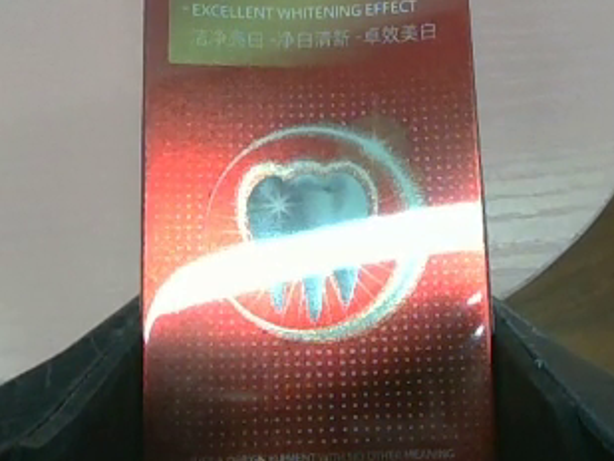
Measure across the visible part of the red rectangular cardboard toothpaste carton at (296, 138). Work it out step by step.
Physical size ~ 5.3 cm
Edges: (146, 138), (475, 138)
Apparent size = 475 - 146 = 329 px
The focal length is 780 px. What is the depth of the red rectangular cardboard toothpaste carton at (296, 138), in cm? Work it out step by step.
Distance from the camera = focal length * physical size / apparent size = 780 * 5.3 / 329 = 12.6 cm
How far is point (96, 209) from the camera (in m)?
0.16
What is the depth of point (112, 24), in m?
0.17
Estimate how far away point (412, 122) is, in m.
0.13
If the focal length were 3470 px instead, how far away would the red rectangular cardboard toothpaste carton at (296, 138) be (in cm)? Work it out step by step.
Distance from the camera = focal length * physical size / apparent size = 3470 * 5.3 / 329 = 55.9 cm
